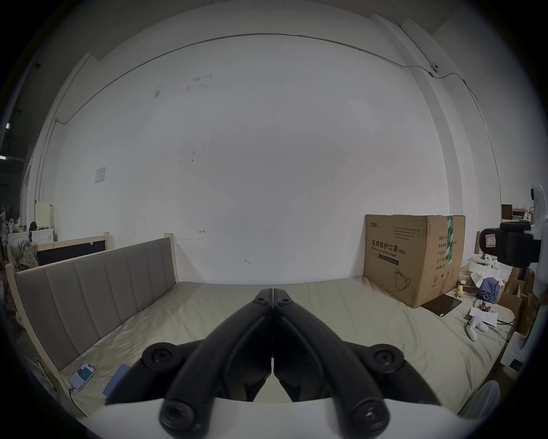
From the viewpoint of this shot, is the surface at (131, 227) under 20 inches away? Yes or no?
No
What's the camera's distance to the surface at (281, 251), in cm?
Roughly 114.3 centimetres
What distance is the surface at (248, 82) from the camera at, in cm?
Roughly 108.6 centimetres
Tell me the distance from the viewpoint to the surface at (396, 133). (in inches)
Roughly 44.9 inches
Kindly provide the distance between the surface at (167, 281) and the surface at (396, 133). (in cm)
Roughly 233.7 centimetres
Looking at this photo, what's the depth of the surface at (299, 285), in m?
Roughly 1.078 metres
